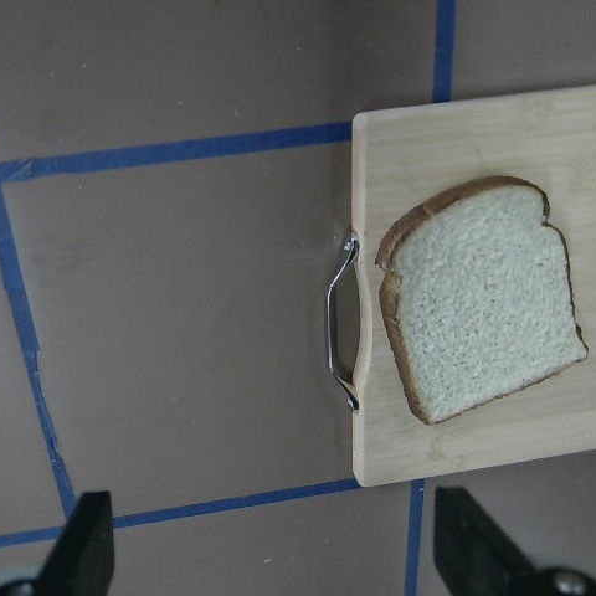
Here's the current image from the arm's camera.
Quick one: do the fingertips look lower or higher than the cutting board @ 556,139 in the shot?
Lower
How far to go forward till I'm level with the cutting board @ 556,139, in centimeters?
Approximately 16 cm
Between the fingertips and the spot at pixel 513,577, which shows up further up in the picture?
The fingertips
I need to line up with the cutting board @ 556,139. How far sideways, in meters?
Right 0.16 m
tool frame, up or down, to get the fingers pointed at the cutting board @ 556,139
Up
